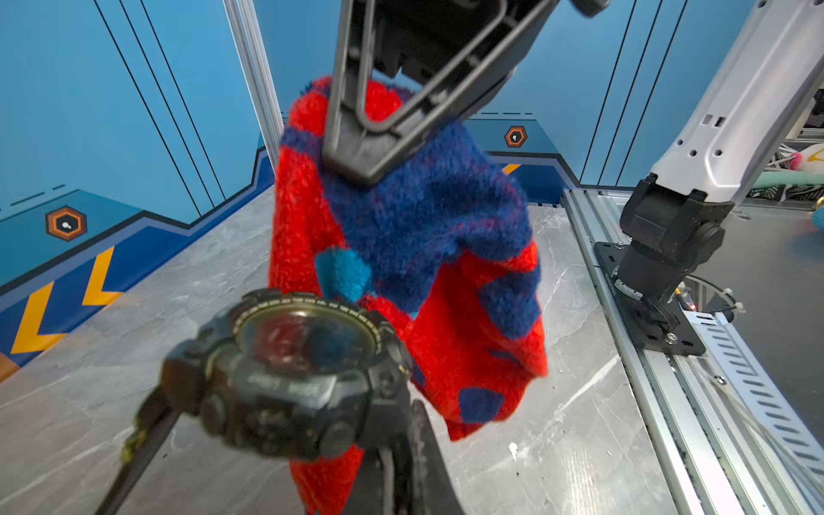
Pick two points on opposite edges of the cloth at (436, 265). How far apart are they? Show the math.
True size ≈ 11.6 cm
Endpoints: (283, 135), (545, 357)
Size in the image = √((545 - 283)² + (357 - 135)²) = 343 px
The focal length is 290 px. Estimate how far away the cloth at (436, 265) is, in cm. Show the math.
Depth = focal length · true size / size in the image = 290 · 11.6 / 343 = 9.8 cm
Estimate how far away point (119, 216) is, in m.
0.48
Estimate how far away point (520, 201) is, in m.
0.09
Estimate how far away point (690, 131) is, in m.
0.31
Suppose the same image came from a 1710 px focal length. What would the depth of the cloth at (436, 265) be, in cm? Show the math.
Depth = focal length · true size / size in the image = 1710 · 11.6 / 343 = 57.8 cm
